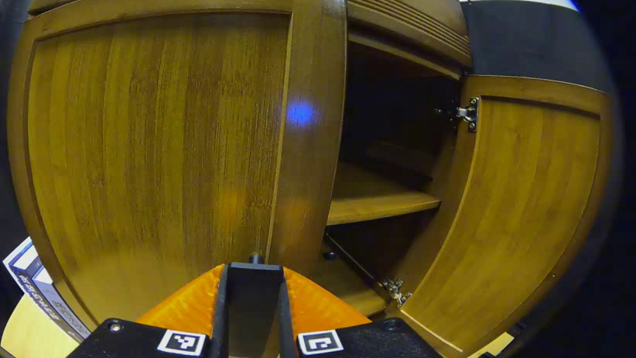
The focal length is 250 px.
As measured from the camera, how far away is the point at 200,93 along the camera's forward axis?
104 mm

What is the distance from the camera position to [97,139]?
0.092 meters

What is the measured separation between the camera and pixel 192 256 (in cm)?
13.0

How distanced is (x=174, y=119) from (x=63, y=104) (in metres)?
0.077

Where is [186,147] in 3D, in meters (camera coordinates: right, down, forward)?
(-0.066, -0.017, 0.111)

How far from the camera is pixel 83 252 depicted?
0.110 metres

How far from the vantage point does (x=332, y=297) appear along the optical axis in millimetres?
103

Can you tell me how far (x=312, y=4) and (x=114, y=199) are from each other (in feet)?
0.539

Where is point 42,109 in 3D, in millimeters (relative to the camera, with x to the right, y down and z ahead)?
(-157, -42, 70)

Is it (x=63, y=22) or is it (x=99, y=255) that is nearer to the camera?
(x=63, y=22)

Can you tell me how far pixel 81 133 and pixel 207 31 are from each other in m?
0.097

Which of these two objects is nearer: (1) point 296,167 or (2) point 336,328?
(2) point 336,328

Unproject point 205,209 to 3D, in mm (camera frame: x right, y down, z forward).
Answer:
(-60, 20, 124)

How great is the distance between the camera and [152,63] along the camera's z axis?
8.9cm

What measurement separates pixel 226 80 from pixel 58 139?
113mm

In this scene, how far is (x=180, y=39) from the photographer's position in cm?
8.9

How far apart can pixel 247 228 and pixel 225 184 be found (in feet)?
0.104

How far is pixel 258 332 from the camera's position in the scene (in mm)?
119

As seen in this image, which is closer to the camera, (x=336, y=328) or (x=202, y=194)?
(x=336, y=328)

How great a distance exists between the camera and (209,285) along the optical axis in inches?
4.01

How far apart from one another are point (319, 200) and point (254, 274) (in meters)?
0.055
